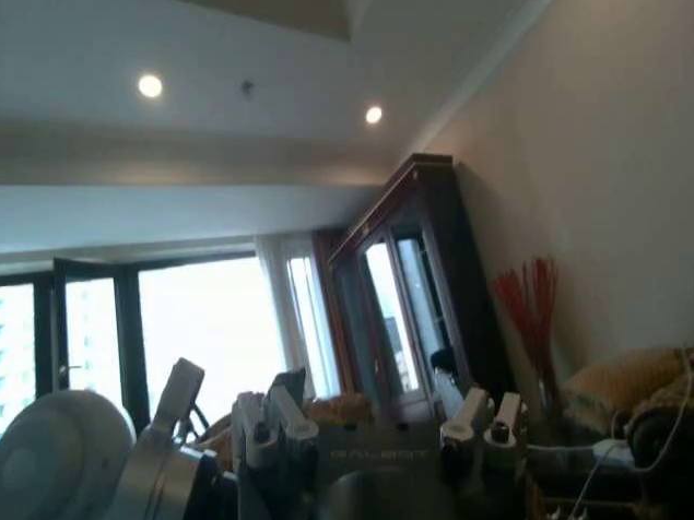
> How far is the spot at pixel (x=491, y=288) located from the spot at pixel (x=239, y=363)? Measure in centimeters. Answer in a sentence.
The Euclidean distance from the spot at pixel (x=491, y=288) to the spot at pixel (x=239, y=363) measures 261.5 cm.
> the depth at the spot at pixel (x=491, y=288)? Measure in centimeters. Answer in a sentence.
In camera coordinates, the spot at pixel (x=491, y=288) has a depth of 256.0 cm.
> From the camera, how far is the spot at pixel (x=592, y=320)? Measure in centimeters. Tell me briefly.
The depth of the spot at pixel (x=592, y=320) is 199.4 cm.
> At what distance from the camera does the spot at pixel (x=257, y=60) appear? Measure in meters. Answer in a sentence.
The distance between the lens and the spot at pixel (x=257, y=60) is 2.313 m.
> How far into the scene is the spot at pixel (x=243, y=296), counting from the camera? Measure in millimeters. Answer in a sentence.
In camera coordinates, the spot at pixel (x=243, y=296) has a depth of 4034 mm.
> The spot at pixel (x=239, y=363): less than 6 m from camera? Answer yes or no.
yes
